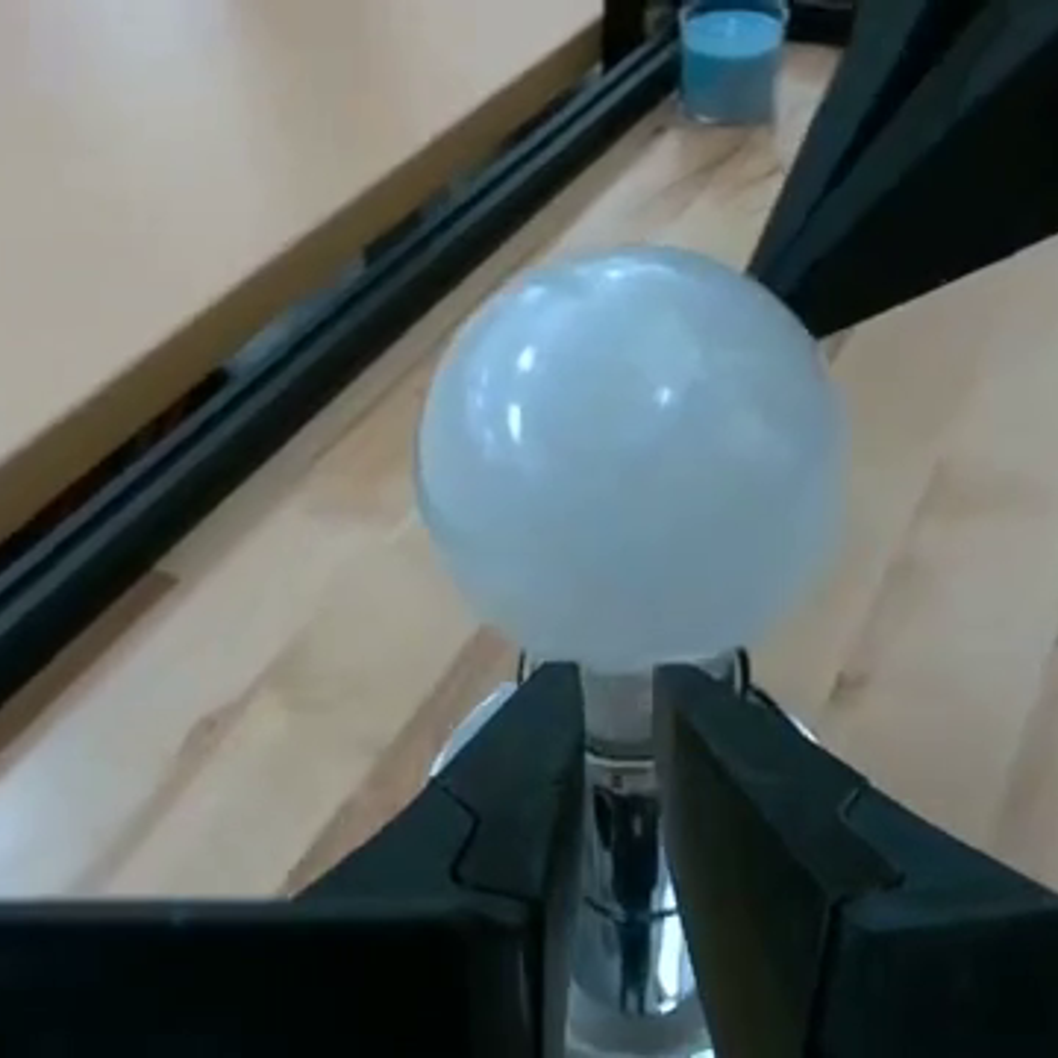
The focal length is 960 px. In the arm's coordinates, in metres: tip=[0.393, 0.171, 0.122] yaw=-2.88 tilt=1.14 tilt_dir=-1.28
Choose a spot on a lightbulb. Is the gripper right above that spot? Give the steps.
Lightbulb: at (630, 427)
Where the gripper would land: (619, 703)
Offset right in the image ≈ 0.002 m
Offset up in the image ≈ 0.016 m
Image right, in the arm's axes = (cos(yaw), sin(yaw)) = (cos(-2.88), sin(-2.88)) = (-0.966, -0.259)
Image up, in the arm's axes = (-sin(yaw), cos(yaw)) = (0.259, -0.966)
Move = offset right · image right + offset up · image up = 0.002 · (-0.966, -0.259) + 0.016 · (0.259, -0.966) = (0.002, -0.016) m
Goal = tip + move = (0.393, 0.171) + (0.002, -0.016) = (0.395, 0.155) m
Distance to move = √(0.002² + (-0.016)²) = 0.016 m
Lined up (within 0.02 m)? 0.016 < 0.02, so yes
